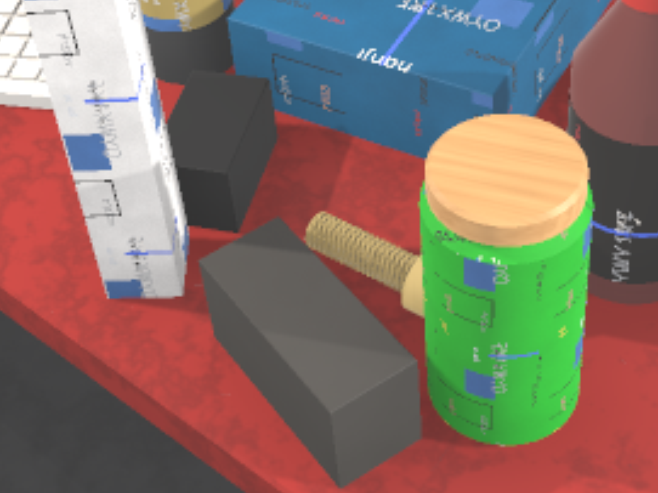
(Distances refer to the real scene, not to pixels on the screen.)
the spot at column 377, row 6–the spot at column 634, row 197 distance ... 19.5 cm
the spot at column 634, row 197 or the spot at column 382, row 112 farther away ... the spot at column 382, row 112
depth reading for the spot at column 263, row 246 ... 64.3 cm
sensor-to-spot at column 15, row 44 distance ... 82.1 cm
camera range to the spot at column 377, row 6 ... 74.9 cm
